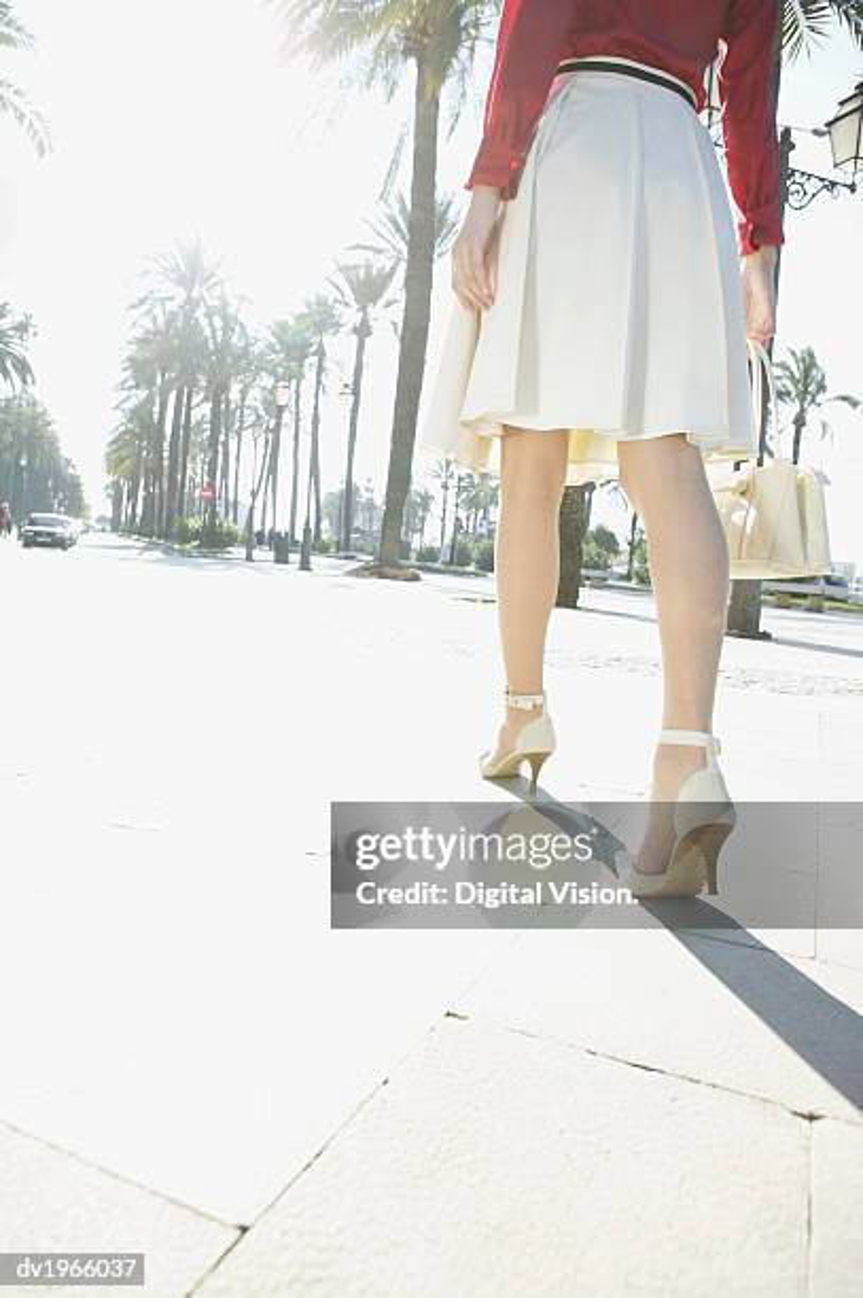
Please tell me the depth of the white pleated skirt at (605,291) as seen from the camera.
1.8 m

I'm trying to figure out if the spot at (599,22) or the spot at (808,533) is closer to the camera. Which?
The spot at (599,22)

What's the camera's distance to the cream high heel shoe at (690,828)?
1.6 m

what's the real distance the cream high heel shoe at (690,828) to the white pleated skirt at (605,291)
0.7 m

Work out how far the spot at (728,395) is from the camera's viewpoint.
1.9 m

What's the z-distance of the spot at (622,334) from the camera?
1.8 m

